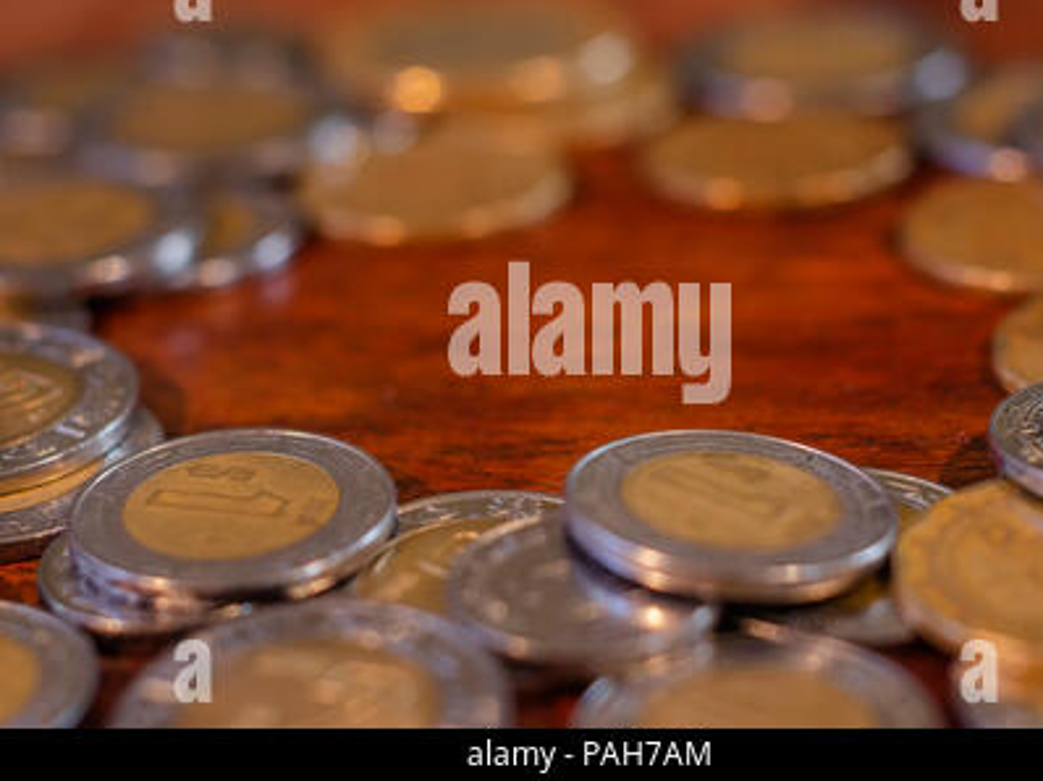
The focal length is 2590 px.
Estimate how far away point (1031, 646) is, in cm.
14.9
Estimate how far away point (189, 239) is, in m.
0.205
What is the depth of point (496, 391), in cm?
18.6
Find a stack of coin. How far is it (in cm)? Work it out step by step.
Location: (216, 530)
Opposite edges: (40, 577), (391, 483)
Span in pixels = √((391 - 40)² + (577 - 483)²) = 363 px
Physical span ≈ 2.3 cm
Depth = focal length · physical span / span in pixels = 2590 · 2.3 / 363 = 16.4 cm
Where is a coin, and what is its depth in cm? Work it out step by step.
Location: (328, 672)
Opposite edges: (129, 687), (501, 672)
Span in pixels = √((501 - 129)² + (687 - 672)²) = 372 px
Physical span ≈ 2.2 cm
Depth = focal length · physical span / span in pixels = 2590 · 2.2 / 372 = 15.3 cm
